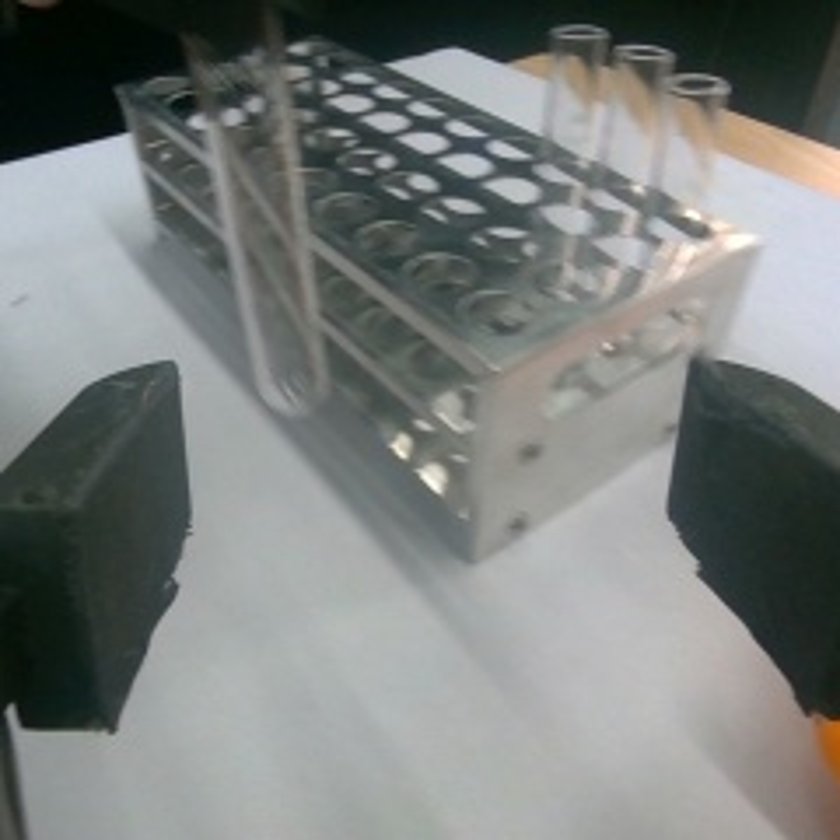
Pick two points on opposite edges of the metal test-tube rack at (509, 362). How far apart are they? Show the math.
Actual size ≈ 12.8 cm
Opposite edges: (377, 472), (531, 138)
Apparent size = √((531 − 377)² + (472 − 138)²) = 368 px
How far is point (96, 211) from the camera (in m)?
0.392
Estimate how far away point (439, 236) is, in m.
0.221
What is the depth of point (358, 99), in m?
0.301
